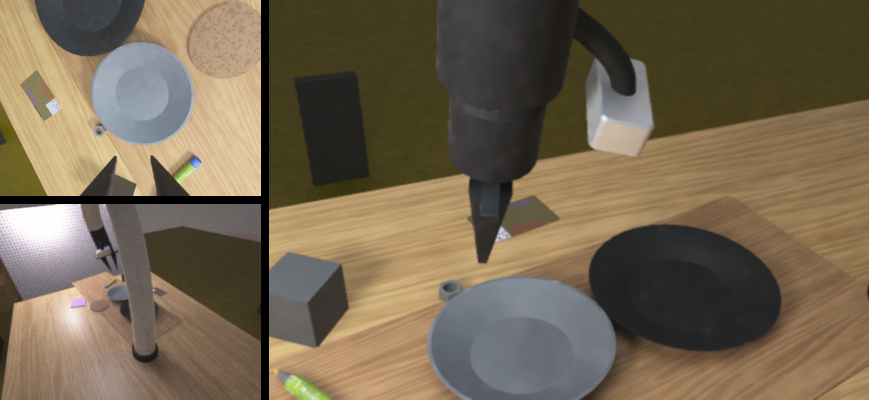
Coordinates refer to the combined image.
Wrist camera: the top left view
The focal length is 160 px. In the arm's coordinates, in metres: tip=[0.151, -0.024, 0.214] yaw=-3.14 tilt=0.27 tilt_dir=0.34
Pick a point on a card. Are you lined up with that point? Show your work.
Card: pixel (40, 96)
Going straight down, the gripper lands at: (153, 113)
Error right in the picture ≈ -0.217 m
Error up in the picture ≈ 0.019 m
Picture right, in the arm's axes = (cos(yaw), sin(yaw)) = (cos(-3.14), sin(-3.14)) = (-1.000, -0.002)
Picture up, in the arm's axes = (-sin(yaw), cos(yaw)) = (0.002, -1.000)
Move = error right · picture right + error up · picture up = -0.217 · (-1.000, -0.002) + 0.019 · (0.002, -1.000) = (0.217, -0.019) m
New position = tip + move = (0.151, -0.024) + (0.217, -0.019) = (0.368, -0.043) m
Length of the move = √(0.217² + (-0.019)²) = 0.218 m
Lined up (within 0.02 m)? 0.218 ≥ 0.02, so no
